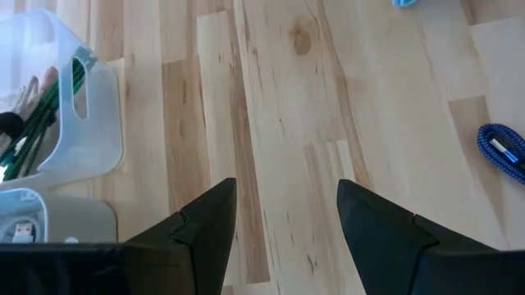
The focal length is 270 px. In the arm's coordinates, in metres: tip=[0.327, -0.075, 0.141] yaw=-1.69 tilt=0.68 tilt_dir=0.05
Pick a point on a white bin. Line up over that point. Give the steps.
White bin: at (41, 44)
Where the gripper would land: (297, 219)
Offset right in the picture ≈ -0.302 m
Offset up in the picture ≈ 0.207 m
Picture right, in the arm's axes = (cos(yaw), sin(yaw)) = (cos(-1.69), sin(-1.69)) = (-0.119, -0.993)
Picture up, in the arm's axes = (-sin(yaw), cos(yaw)) = (0.993, -0.119)
Move = offset right × picture right + offset up × picture up = -0.302 × (-0.119, -0.993) + 0.207 × (0.993, -0.119) = (0.241, 0.275) m
Target = tip + move = (0.327, -0.075) + (0.241, 0.275) = (0.568, 0.200) m
Length of the move = √(0.241² + 0.275²) = 0.366 m
Lined up to begin with (within 0.02 m)? 0.366 ≥ 0.02, so no
